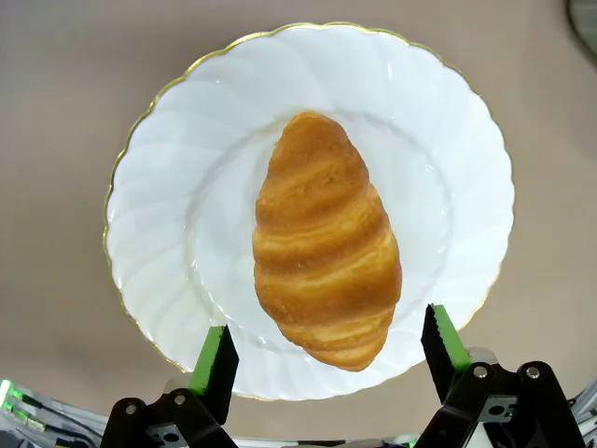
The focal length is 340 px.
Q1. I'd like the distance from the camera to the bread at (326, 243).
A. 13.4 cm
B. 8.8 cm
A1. A.

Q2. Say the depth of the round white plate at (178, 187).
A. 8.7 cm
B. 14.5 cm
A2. B.

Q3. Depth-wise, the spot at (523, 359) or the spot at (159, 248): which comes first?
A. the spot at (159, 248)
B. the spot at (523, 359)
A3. A.

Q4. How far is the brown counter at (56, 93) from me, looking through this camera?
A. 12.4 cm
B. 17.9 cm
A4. A.

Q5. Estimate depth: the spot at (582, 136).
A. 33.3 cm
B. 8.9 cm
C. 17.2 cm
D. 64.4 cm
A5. C.

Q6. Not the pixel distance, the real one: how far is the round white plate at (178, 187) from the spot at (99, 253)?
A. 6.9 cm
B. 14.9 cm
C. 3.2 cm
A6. A.

